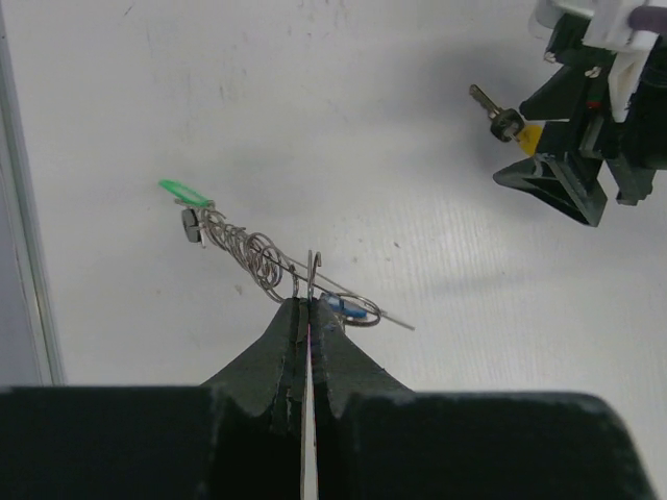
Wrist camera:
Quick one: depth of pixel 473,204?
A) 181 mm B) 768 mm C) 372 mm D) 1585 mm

C) 372 mm

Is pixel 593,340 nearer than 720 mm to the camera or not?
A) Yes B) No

A) Yes

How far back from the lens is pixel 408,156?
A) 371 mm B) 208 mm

A) 371 mm

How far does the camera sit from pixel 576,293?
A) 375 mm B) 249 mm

A) 375 mm

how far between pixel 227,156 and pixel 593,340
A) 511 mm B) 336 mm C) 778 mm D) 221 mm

B) 336 mm

